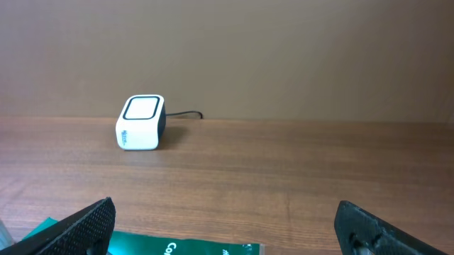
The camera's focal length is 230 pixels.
To center the green glove package located at (128,244) on the gripper's axis, what sideways and vertical motion is required? Round it. Answer: 12 centimetres to the left and 18 centimetres down
How far forward along the gripper's axis does the green glove package located at (128,244) sit relative to the gripper's fingertips? Round it. Answer: 12 centimetres
